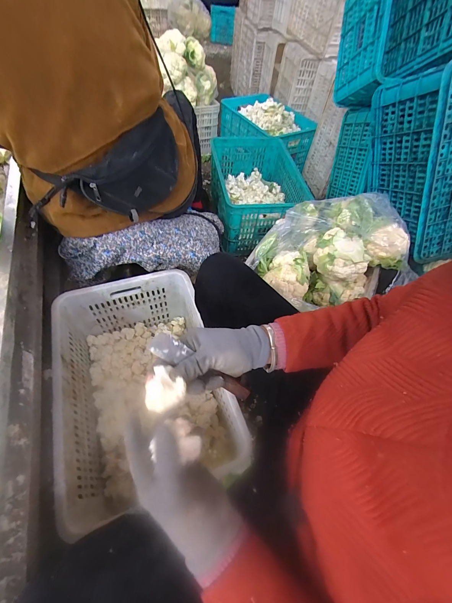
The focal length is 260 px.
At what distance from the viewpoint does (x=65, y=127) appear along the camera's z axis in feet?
1.576

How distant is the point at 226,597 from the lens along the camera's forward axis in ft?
0.740

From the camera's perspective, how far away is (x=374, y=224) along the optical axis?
780mm

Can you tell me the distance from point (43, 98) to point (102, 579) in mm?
685

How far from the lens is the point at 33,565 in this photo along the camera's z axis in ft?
1.054

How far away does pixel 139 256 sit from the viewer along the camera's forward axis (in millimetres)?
663

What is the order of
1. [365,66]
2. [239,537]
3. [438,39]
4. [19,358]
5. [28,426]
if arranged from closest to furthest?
[239,537] → [28,426] → [19,358] → [438,39] → [365,66]

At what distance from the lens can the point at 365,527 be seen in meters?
0.173

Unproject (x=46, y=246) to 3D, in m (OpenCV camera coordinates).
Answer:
(-0.477, -0.144, 0.695)

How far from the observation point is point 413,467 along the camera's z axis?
0.139 metres

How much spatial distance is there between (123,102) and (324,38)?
1.500 metres

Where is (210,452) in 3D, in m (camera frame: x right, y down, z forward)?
(-0.041, 0.394, 0.686)

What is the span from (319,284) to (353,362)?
2.097ft

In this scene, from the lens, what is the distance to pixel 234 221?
1.028 metres

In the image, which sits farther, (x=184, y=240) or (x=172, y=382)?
(x=184, y=240)

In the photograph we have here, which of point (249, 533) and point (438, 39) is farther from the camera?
point (438, 39)

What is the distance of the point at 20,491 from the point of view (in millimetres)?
373

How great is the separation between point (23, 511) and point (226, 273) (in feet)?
1.566

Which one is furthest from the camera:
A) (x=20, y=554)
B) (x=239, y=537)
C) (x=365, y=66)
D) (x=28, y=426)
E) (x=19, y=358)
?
(x=365, y=66)

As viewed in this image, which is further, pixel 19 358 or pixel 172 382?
pixel 19 358

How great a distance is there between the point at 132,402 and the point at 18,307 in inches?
13.86

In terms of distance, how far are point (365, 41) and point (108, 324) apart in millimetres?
1178

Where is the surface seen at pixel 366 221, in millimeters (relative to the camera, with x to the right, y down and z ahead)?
(422, -240, 785)
